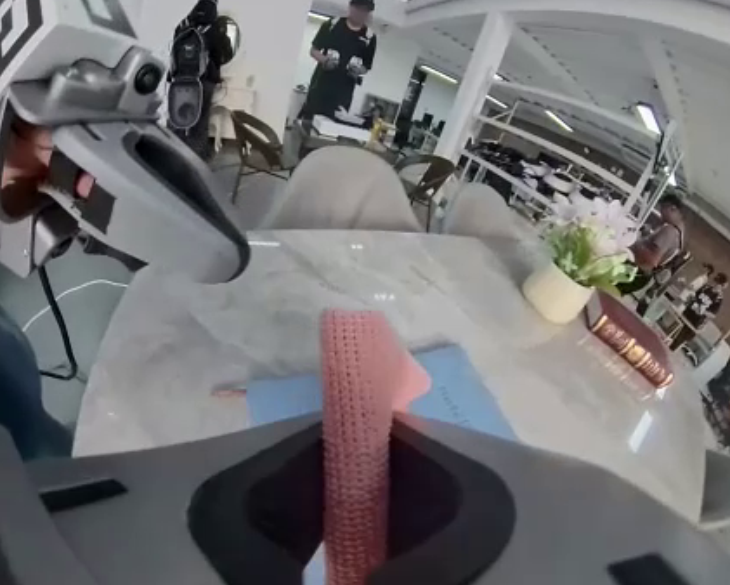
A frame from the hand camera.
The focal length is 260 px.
Is the spot at pixel (181,370) farther from the camera than the pink cloth at (359,429)?
A. Yes
B. No
=> A. Yes
Guess how far the spot at pixel (297,46) is from the lens.
A. 2.280 m
B. 1.077 m
=> A. 2.280 m
Give me the direct distance from the pink cloth at (359,429) to the spot at pixel (411,299).
A. 0.263 m
B. 0.128 m
C. 0.063 m
=> A. 0.263 m
Measure the spot at pixel (226,113) to the spot at pixel (191,297), straight line.
A. 2.335 m
B. 4.876 m
C. 3.374 m
D. 1.615 m
=> C. 3.374 m
is the spot at pixel (226,113) further away than 2 m from cam
A. No
B. Yes
=> B. Yes
Is the camera more than 0.3 m away from the spot at pixel (338,190)?
A. Yes
B. No
=> A. Yes
